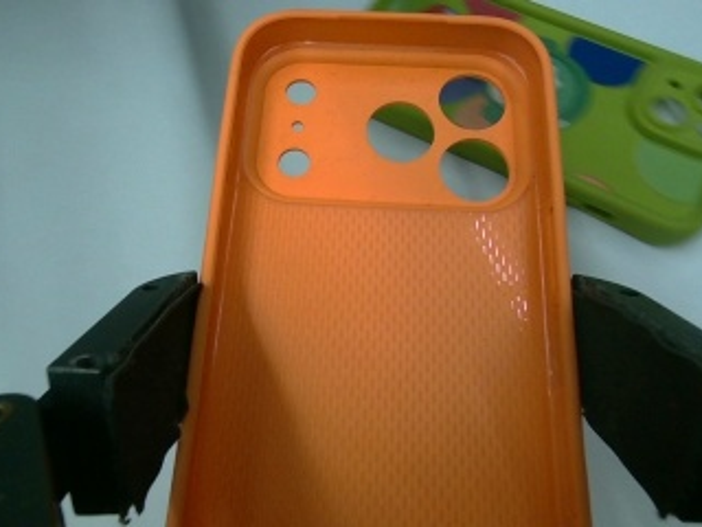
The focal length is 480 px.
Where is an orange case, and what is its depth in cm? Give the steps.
Location: (382, 394)
Edge pixels: (205, 268), (567, 268)
Span in pixels = 567 − 205 = 362 px
Real span ≈ 6.6 cm
Distance from the camera = focal length × real span / span in pixels = 480 × 6.6 / 362 = 8.8 cm
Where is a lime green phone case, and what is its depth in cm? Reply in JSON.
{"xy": [654, 108], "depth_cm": 17.6}
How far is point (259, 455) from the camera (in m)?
0.082
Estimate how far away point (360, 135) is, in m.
0.103
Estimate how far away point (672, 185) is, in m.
0.166
